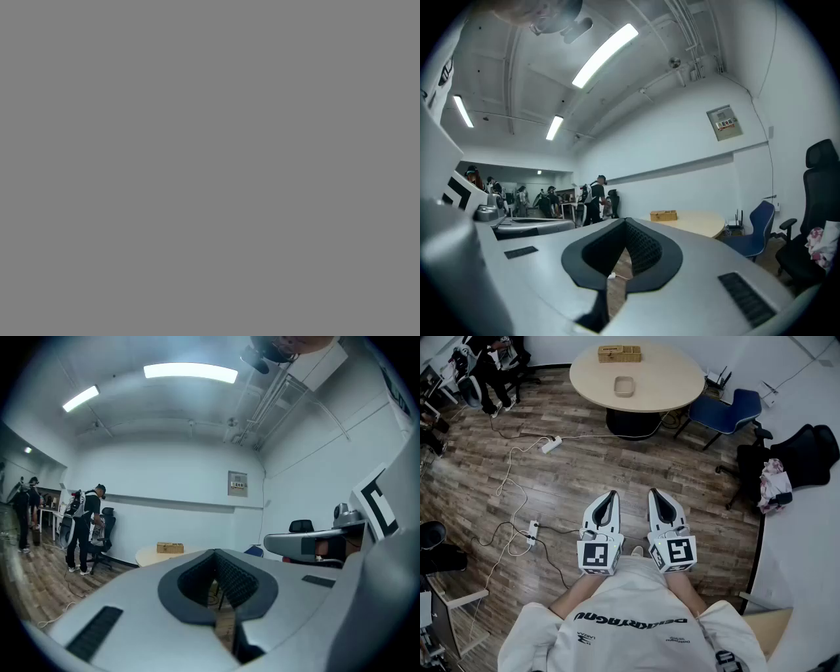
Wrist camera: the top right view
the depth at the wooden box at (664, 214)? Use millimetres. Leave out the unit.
1011

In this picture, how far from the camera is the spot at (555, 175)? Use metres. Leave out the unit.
4.808

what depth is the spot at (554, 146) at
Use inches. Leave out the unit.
131.9

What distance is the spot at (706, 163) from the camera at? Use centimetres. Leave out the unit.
139.3

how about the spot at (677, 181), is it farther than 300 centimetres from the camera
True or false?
false

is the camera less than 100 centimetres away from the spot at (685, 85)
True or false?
false

